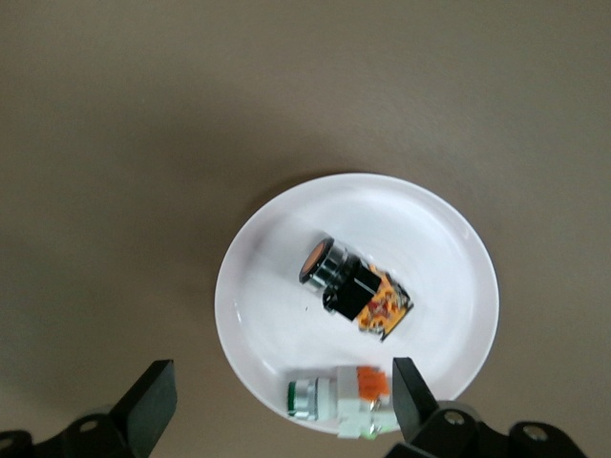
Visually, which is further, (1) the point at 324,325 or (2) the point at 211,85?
(1) the point at 324,325

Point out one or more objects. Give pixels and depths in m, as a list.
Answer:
- orange switch (353, 288): 0.226 m
- white plate (449, 239): 0.239 m

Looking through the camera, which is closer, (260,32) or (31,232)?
(260,32)

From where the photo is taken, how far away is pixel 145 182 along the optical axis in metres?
0.249

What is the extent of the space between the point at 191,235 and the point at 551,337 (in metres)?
0.262

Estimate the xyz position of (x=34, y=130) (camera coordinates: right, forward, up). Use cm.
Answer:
(-18.3, 24.5, 6.7)

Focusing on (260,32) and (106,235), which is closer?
(260,32)

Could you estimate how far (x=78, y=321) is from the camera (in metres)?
0.276

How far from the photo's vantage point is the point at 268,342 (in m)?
0.266

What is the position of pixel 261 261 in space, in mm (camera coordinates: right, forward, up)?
(-32, 251, -21)

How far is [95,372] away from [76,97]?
203 mm

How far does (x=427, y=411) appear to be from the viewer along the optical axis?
0.112 meters

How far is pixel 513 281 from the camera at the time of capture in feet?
0.822

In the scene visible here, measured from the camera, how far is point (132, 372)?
0.928 ft

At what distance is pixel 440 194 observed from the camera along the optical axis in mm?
240

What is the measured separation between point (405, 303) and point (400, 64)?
0.484 feet

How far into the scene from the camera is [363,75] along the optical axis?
0.743 ft

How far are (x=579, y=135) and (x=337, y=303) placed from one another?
183 millimetres
